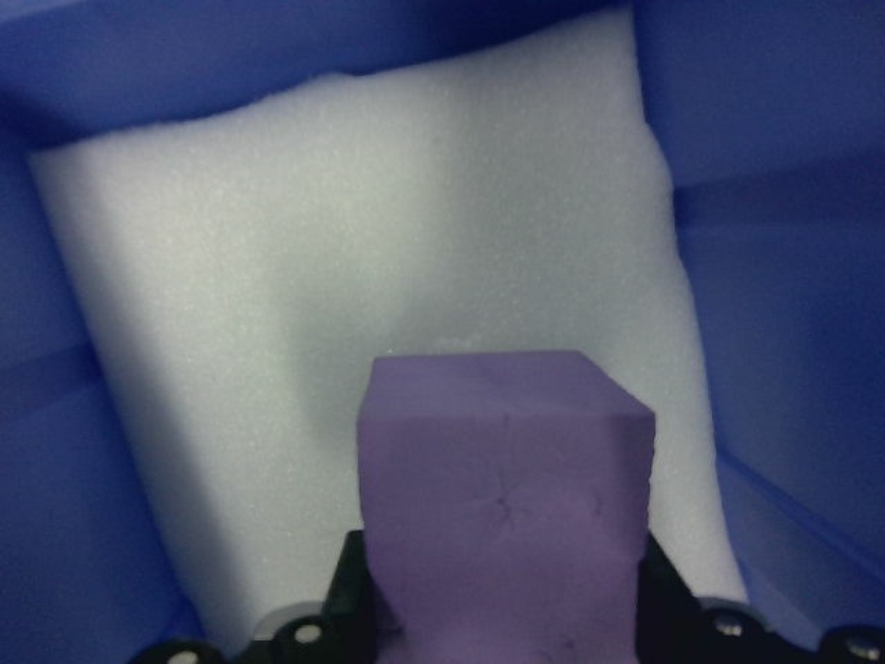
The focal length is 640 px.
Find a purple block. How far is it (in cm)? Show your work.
Position in the image: (505, 498)
Edge pixels: (361, 507), (647, 507)
Span in pixels = 647 - 361 = 286 px
Actual span ≈ 5.7 cm
Distance from the camera = focal length * actual span / span in pixels = 640 * 5.7 / 286 = 12.8 cm
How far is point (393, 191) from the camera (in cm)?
19.7
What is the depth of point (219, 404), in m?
0.204
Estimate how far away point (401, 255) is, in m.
0.199
